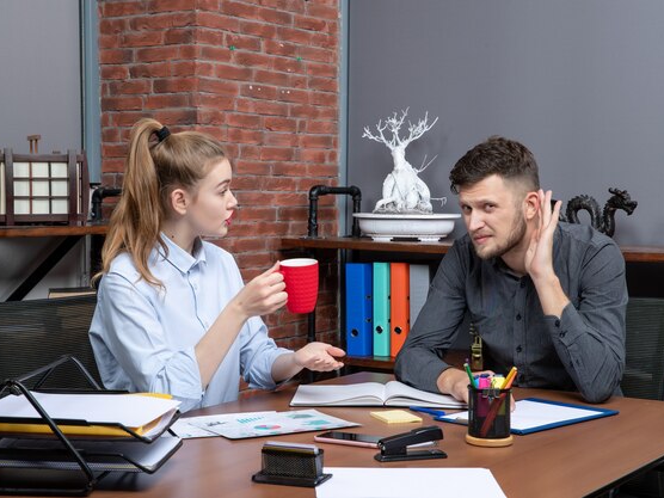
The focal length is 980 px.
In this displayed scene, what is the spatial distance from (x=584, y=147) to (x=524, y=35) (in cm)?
51

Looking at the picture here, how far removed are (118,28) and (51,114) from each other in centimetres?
43

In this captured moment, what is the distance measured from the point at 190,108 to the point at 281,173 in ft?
1.73

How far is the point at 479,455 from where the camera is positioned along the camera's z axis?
1686mm

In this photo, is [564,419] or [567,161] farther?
[567,161]

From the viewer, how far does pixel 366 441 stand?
5.70ft

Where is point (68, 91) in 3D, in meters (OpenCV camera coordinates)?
(-1.00, -0.60, 3.69)

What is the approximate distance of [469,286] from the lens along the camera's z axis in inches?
101

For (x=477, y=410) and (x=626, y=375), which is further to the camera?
(x=626, y=375)

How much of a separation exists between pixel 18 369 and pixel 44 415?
2.36 feet

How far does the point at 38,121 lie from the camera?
3545 millimetres

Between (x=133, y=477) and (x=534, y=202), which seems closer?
(x=133, y=477)

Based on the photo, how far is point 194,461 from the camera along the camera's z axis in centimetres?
161

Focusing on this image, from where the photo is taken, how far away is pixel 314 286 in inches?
79.7

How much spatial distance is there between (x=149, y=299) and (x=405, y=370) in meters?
0.63

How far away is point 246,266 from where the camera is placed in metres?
3.75

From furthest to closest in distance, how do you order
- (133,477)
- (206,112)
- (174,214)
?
(206,112), (174,214), (133,477)

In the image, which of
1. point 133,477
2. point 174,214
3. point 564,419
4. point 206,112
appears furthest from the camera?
point 206,112

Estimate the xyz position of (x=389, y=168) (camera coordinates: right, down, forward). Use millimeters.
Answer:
(244, -337, 4123)

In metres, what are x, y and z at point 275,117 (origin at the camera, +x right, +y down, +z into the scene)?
(-0.22, -0.52, 3.87)

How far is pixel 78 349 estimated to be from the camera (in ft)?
7.41

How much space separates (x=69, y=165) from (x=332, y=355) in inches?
56.5

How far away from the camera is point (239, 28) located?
3675 mm
